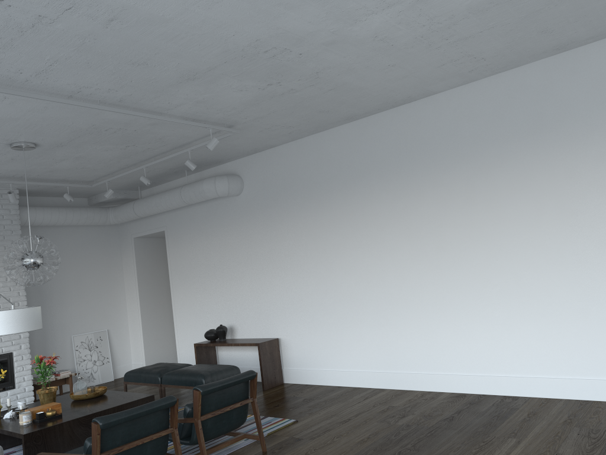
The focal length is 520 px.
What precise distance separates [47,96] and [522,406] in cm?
501

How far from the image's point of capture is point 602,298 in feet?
15.6

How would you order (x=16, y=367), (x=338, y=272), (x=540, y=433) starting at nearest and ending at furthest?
(x=540, y=433), (x=338, y=272), (x=16, y=367)

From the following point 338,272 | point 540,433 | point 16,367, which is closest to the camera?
point 540,433

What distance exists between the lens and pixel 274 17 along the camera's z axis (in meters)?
3.58

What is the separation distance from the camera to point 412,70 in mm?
4923

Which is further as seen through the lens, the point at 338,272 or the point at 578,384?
the point at 338,272

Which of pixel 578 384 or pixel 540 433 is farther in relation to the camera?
pixel 578 384

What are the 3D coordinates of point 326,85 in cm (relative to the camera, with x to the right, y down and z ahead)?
(23, -136, 504)

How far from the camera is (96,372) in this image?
890cm

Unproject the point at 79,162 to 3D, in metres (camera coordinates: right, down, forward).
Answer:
(-2.89, -0.84, 6.76)

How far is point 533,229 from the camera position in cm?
511

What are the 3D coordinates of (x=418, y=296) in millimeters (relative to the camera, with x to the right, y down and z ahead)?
(1300, 775, 5899)

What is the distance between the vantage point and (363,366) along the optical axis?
6.38 metres

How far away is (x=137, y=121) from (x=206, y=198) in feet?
7.73

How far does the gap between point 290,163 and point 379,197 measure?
4.81 ft

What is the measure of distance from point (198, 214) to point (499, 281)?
4764 millimetres

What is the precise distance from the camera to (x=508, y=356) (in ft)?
17.3

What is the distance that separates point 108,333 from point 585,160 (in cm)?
789

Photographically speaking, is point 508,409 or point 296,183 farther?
point 296,183

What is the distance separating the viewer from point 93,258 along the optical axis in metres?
9.24

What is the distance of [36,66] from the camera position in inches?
153

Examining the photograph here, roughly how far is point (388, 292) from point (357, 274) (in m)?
0.46
